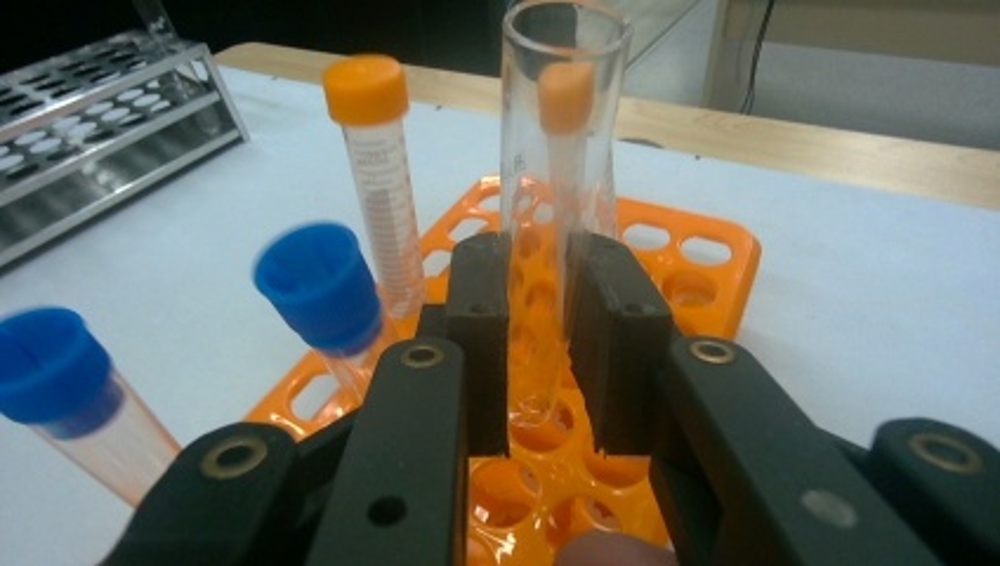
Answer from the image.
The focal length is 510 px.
**For a two-finger grasp, how wide is the blue cap located at column 314, row 279? [millimetres] Reply in plain English.**
Around 15 millimeters across.

**Compute the norm of the vector from the metal rack located at column 119, row 109 to the blue cap located at column 314, row 279. [millimetres] Reply in plain English.**
Around 352 millimeters, point to point.

**What is the maximum extent of the blue cap located at column 314, row 279? [millimetres] Reply in plain English.**
around 21 millimeters

**Let me know the depth of the metal rack located at column 119, row 109. [millimetres] Reply in plain English.**
Somewhere near 332 millimeters.

